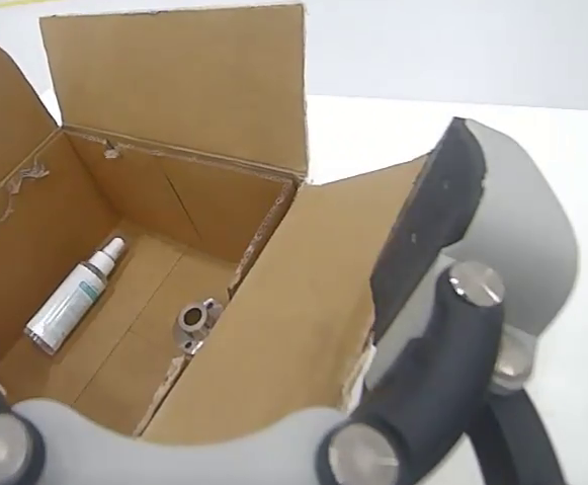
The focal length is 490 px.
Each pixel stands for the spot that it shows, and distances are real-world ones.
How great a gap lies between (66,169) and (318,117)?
12.77 inches

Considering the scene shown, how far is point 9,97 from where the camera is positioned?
0.434 m

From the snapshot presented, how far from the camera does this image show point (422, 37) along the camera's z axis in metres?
1.707

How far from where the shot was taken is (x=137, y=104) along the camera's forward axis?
0.411 meters

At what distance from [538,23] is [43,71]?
7.355 ft

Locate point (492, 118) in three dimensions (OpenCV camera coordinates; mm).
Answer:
(218, -135, 564)

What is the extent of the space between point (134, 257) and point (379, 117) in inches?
13.41

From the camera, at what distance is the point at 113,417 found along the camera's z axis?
0.453 m

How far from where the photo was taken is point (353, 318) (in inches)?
9.63

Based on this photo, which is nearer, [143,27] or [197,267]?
[143,27]

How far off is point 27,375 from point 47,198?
18.2 cm

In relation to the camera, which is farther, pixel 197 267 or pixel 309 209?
pixel 197 267

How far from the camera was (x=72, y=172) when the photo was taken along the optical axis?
51.4cm

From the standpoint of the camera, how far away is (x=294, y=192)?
0.360 meters

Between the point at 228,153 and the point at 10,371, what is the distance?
34.3 cm

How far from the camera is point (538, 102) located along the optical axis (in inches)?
55.74

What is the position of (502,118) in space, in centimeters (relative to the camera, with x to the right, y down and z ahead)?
(22.7, -13.4, 56.0)

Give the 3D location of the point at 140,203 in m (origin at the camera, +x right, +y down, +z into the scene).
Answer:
(-0.170, -0.039, 0.523)

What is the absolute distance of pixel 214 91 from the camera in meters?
0.356

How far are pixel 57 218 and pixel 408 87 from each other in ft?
4.296
